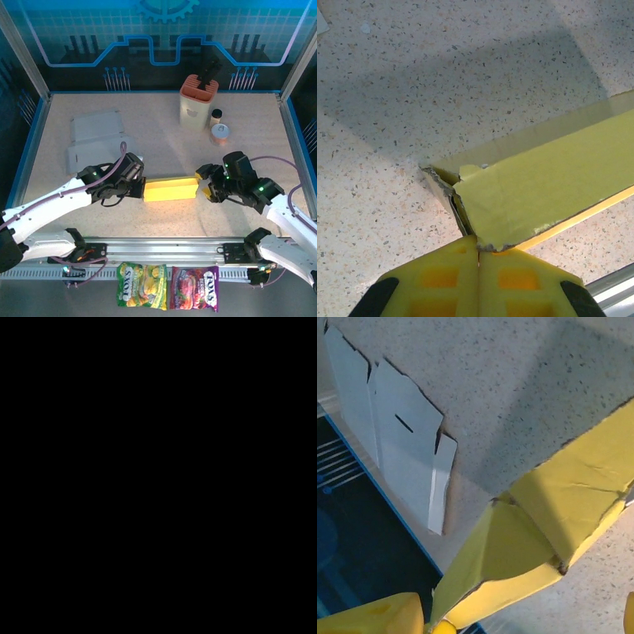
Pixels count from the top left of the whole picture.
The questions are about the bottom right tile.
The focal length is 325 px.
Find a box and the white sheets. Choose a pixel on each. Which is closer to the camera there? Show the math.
Box: at (604, 473), depth ~ 12.5 cm
White sheets: at (393, 440), depth ~ 47.7 cm
Depths: 12.5 < 47.7
Answer: box
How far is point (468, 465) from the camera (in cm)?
39.4
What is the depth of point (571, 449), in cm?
12.3
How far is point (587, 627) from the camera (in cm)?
38.5
